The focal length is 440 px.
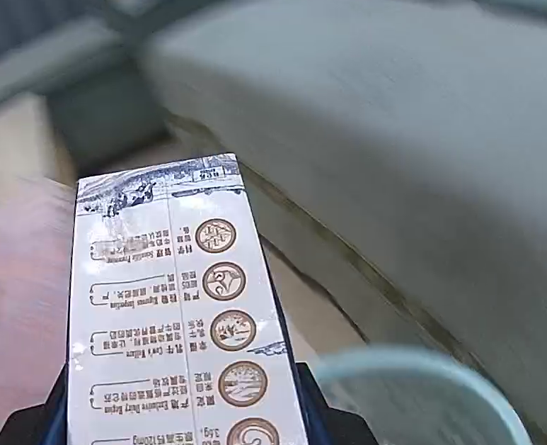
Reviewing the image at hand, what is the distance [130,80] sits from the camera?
1.253 meters

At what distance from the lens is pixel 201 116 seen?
90.4 centimetres

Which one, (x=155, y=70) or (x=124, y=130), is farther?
(x=124, y=130)

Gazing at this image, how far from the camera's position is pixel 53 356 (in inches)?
10.03

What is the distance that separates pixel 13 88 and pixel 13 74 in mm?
220

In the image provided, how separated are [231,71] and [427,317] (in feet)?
1.522

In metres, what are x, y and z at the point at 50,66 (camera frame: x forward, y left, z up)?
(1.143, 0.649, 0.494)

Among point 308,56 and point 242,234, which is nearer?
point 242,234

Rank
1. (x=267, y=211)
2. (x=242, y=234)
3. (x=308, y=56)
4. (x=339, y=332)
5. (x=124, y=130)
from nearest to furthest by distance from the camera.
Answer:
(x=242, y=234), (x=308, y=56), (x=339, y=332), (x=267, y=211), (x=124, y=130)

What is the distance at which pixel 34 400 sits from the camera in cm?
22.6

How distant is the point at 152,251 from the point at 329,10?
73.2 cm

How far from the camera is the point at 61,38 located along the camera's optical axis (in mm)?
1536

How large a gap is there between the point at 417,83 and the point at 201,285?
16.34 inches

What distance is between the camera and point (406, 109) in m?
0.414

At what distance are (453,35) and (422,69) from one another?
11.3 cm

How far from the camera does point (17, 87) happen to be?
1092 millimetres

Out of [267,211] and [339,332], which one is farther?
[267,211]

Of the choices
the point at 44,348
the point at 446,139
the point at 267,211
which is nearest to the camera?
the point at 44,348

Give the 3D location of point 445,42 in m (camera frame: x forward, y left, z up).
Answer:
(0.496, -0.227, 0.229)

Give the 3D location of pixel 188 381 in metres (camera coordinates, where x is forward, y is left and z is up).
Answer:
(0.088, 0.018, -0.034)

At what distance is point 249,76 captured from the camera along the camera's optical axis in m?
0.623

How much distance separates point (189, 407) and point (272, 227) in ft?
2.424

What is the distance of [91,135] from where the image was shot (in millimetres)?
1294
